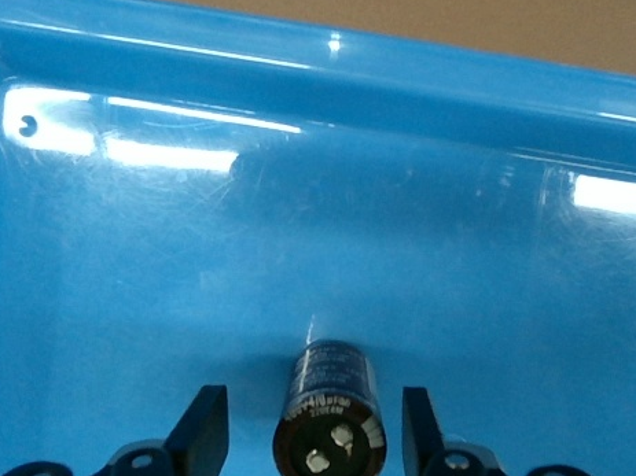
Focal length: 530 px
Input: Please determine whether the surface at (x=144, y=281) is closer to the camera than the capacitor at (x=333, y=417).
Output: no
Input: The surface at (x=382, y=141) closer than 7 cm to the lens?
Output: no
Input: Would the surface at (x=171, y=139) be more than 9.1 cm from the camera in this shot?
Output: yes
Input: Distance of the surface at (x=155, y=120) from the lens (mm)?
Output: The camera is 177 mm from the surface at (x=155, y=120).
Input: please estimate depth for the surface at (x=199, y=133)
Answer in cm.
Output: It's about 17.7 cm away.
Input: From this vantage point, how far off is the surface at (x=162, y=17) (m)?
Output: Approximately 0.142 m.
